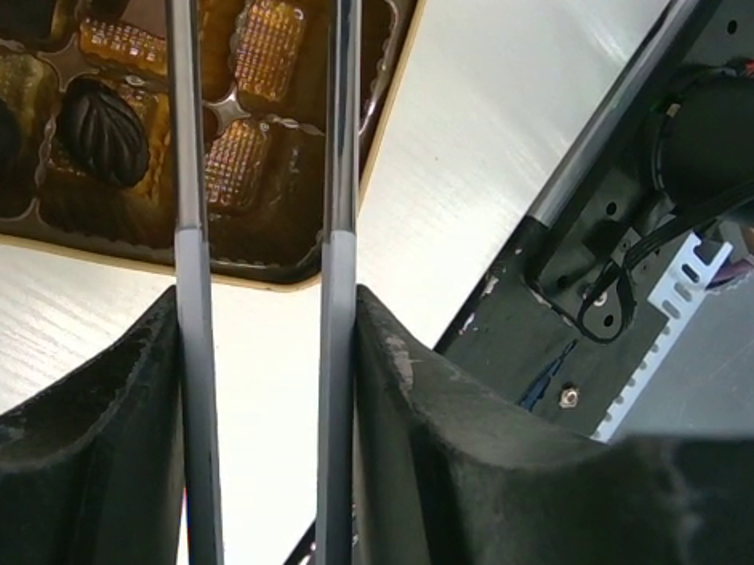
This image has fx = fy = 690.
The left/right displacement of the chocolate located at [104, 140] relative to the tool tip is 5cm to the left.
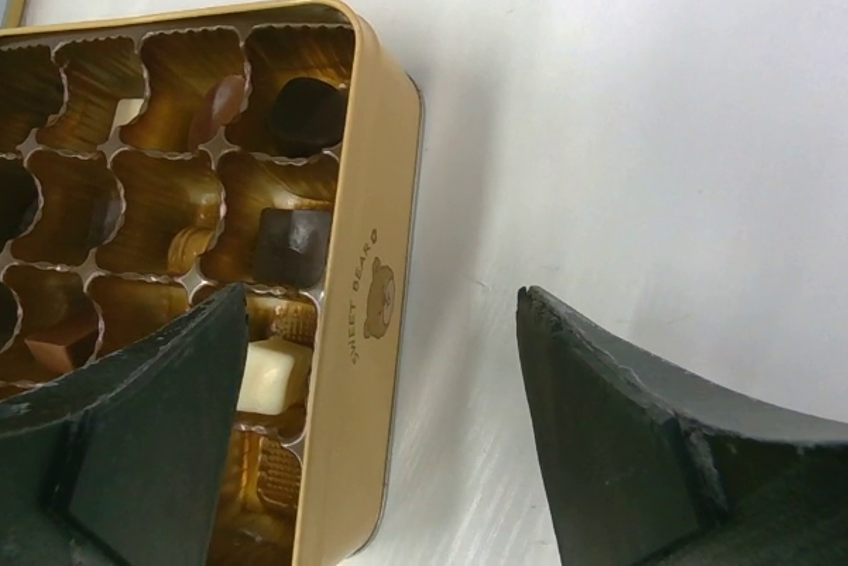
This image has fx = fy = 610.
The left/right displacement of the gold tin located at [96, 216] relative to the tool tip is 11cm to the left.
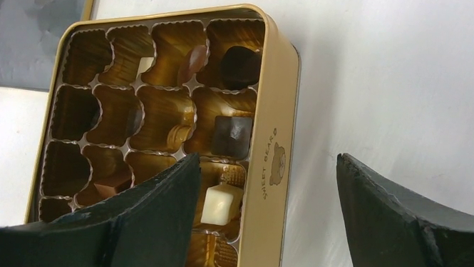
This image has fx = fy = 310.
The left/right displacement of the gold tin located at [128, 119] relative to the tool tip is 11cm to the left.
